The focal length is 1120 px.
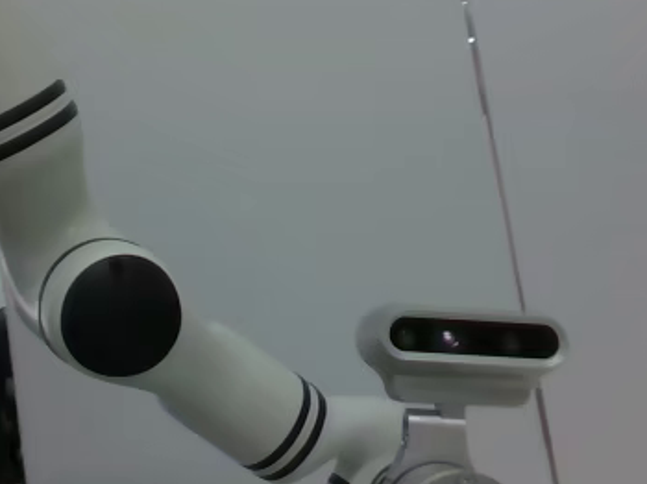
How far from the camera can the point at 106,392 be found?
865 mm

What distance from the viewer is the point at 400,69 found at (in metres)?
0.875

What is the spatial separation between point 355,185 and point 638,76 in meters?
0.232

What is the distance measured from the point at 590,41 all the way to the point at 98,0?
1.276 ft

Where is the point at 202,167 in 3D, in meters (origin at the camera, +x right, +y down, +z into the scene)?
(-0.095, -0.059, 0.873)

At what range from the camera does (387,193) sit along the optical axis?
0.869 meters

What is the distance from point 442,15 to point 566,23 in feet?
0.313

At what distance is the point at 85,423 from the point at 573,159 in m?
0.426

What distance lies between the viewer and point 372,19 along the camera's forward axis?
2.883 ft

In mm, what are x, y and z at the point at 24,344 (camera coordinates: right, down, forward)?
(-233, 80, 871)

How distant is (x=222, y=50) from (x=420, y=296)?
248 millimetres

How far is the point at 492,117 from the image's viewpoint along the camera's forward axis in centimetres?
87.2

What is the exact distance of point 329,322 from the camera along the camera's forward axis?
864 mm

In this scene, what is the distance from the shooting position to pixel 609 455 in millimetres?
855

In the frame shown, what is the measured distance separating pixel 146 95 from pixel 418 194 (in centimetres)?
22.8

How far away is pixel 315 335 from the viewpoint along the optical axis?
0.864 meters

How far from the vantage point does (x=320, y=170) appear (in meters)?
0.871

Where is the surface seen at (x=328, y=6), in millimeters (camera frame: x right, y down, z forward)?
(4, -187, 880)
